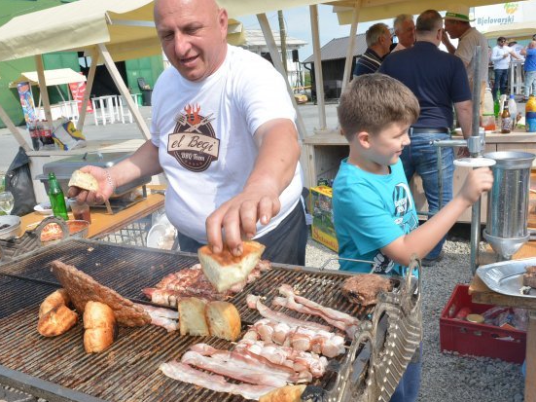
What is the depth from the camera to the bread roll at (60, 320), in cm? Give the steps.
Edges: (39, 334), (73, 310)
Actual size parallel to the image plane ≈ 17.8 cm
Apparent size = √((73 - 39)² + (334 - 310)²) = 42 px
Focal length ≈ 470 px
Depth = focal length · actual size / apparent size = 470 · 17.8 / 42 = 199.2 cm
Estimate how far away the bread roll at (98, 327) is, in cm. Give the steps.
Edges: (98, 301), (98, 353)
Actual size parallel to the image plane ≈ 20.7 cm
Apparent size = 353 - 301 = 52 px
Depth = focal length · actual size / apparent size = 470 · 20.7 / 52 = 187.1 cm
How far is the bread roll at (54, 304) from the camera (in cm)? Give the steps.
Edges: (38, 315), (68, 299)
Actual size parallel to the image plane ≈ 15.8 cm
Apparent size = √((68 - 38)² + (315 - 299)²) = 34 px
Depth = focal length · actual size / apparent size = 470 · 15.8 / 34 = 218.4 cm
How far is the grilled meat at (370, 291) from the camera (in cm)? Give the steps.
Edges: (341, 288), (393, 288)
Actual size parallel to the image plane ≈ 21.6 cm
Apparent size = 393 - 341 = 52 px
Depth = focal length · actual size / apparent size = 470 · 21.6 / 52 = 195.2 cm
